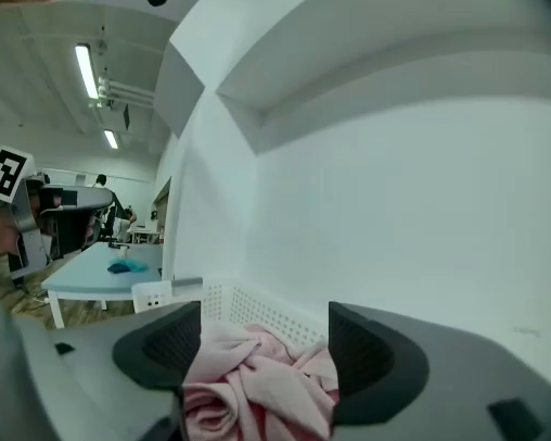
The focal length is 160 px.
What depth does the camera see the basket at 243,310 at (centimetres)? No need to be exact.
It's roughly 37 centimetres from the lens.

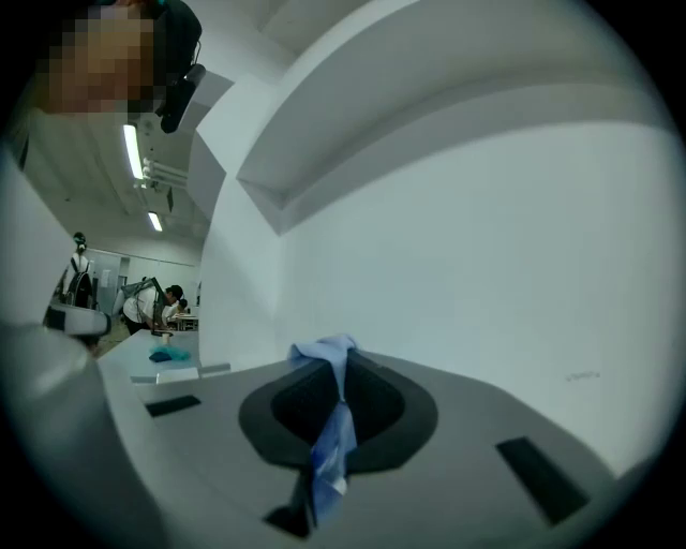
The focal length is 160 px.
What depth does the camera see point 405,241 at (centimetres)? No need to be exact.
It's roughly 20 centimetres from the lens.

